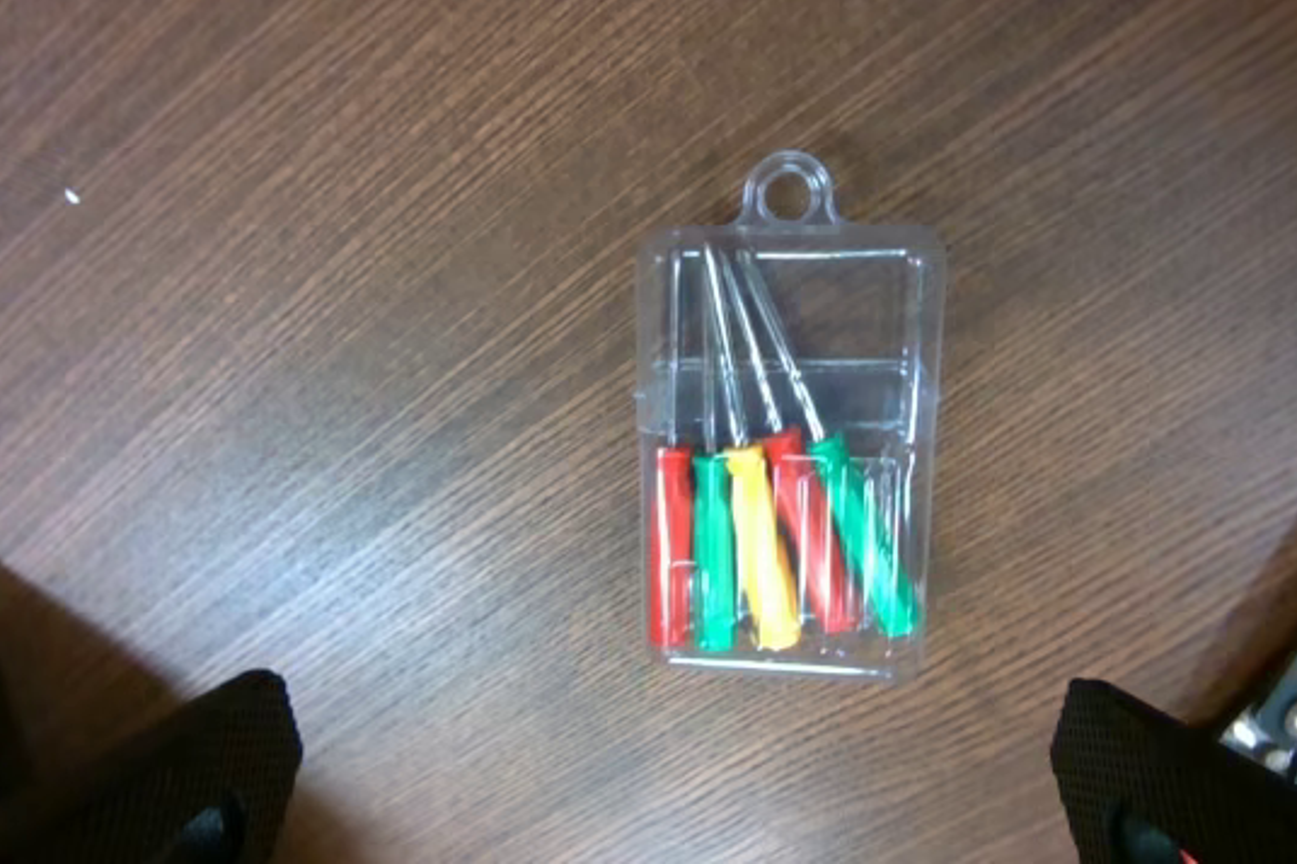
I'm about to grab the screwdriver pack. How wide is it?

Roughly 7.7 centimetres.

Quick one: depth of the screwdriver pack?

Roughly 20.3 centimetres.

In the real world, how long is the screwdriver pack?

Roughly 13.9 centimetres.

